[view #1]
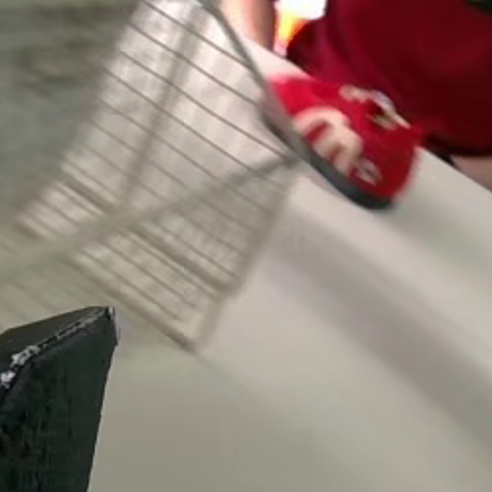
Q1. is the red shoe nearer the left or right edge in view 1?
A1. right

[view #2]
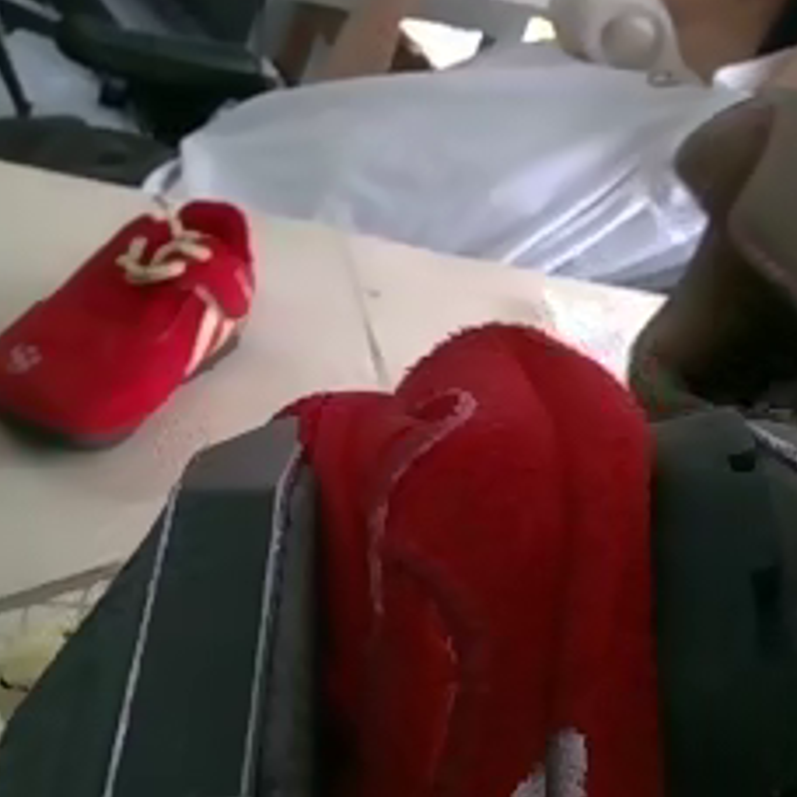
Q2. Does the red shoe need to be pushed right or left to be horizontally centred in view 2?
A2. right

